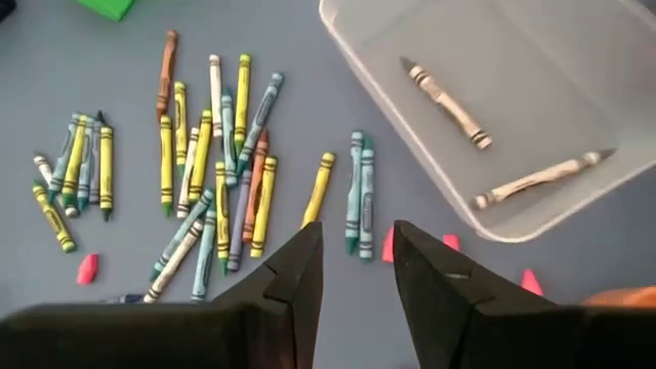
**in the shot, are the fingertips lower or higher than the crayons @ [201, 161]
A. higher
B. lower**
B

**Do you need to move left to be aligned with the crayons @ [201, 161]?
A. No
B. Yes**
B

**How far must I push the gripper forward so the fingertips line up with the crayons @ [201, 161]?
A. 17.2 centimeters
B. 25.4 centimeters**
A

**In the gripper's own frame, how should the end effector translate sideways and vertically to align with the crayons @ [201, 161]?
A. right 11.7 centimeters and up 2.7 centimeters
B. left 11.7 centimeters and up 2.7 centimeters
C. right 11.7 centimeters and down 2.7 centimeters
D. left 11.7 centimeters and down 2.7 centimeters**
D

